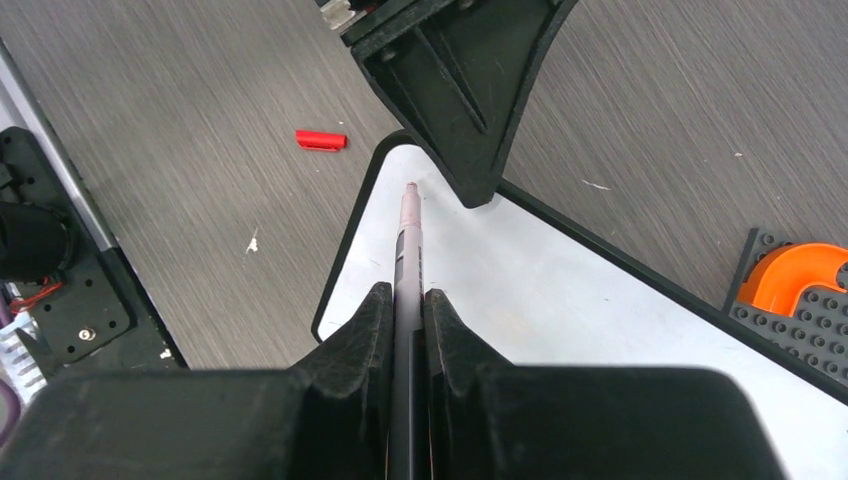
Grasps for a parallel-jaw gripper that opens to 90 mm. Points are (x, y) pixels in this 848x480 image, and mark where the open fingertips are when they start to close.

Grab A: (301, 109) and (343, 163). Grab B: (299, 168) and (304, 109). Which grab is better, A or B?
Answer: B

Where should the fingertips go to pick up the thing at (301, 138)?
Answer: [[275, 131], [371, 146]]

